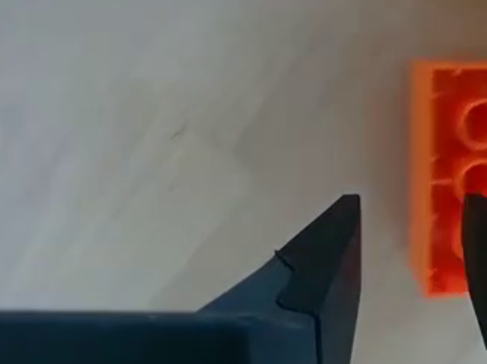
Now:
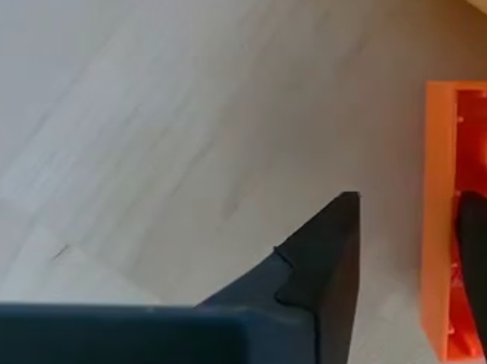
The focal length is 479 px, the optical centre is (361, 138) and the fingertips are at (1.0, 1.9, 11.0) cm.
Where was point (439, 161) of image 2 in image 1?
[419, 130]
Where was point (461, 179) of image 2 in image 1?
[437, 145]
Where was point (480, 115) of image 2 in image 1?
[454, 91]
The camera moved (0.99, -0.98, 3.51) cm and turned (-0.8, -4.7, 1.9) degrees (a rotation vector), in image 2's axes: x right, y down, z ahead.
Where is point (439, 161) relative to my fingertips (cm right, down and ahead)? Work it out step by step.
Same point in image 1: (419, 130)
Lens distortion: small
With the camera's turn undone = (419, 130) rotated by (0.8, 4.7, -1.9) degrees = (459, 121)
Disparity in y = 121 - 161 = -40 px
Pixels from centre = 121 - 138 = -17 px
Depth = (focal length * move down - pixels from centre * move ahead) / disparity = (479 * (-0.98) - (-17) * 3.51) / (-40) = (-469.42 - (-59.67)) / (-40) = -409.75 / (-40) = 10.2 cm
Right of the camera = (x - centre x) * depth / focal length = (439 - 361) * 10.2 / 479 = 1.7 cm
Down from the camera = (y - centre y) * depth / focal length = (161 - 138) * 10.2 / 479 = 0.5 cm
Offset = (right, down, depth) - fingertips = (1.7, 0.5, 10.2) - (1.0, 1.9, 11.0) = (0.7, -1.4, -0.8) cm
If I closed now, would that point be between the fingertips? maybe
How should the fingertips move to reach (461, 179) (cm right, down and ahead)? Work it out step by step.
Same point in image 1: (437, 145)
Lens distortion: small
With the camera's turn undone = (437, 145) rotated by (0.8, 4.7, -1.9) degrees = (478, 135)
Disparity in y = 135 - 179 = -44 px
Pixels from centre = 135 - 138 = -3 px
Depth = (focal length * move down - pixels from centre * move ahead) / disparity = (479 * (-0.98) - (-3) * 3.51) / (-44) = (-469.42 - (-10.53)) / (-44) = -458.89 / (-44) = 10.4 cm
Right of the camera = (x - centre x) * depth / focal length = (461 - 361) * 10.4 / 479 = 2.2 cm
Down from the camera = (y - centre y) * depth / focal length = (179 - 138) * 10.4 / 479 = 0.9 cm
Offset = (right, down, depth) - fingertips = (2.2, 0.9, 10.4) - (1.0, 1.9, 11.0) = (1.2, -1.0, -0.6) cm
If I closed now, would that point be between the fingertips? maybe
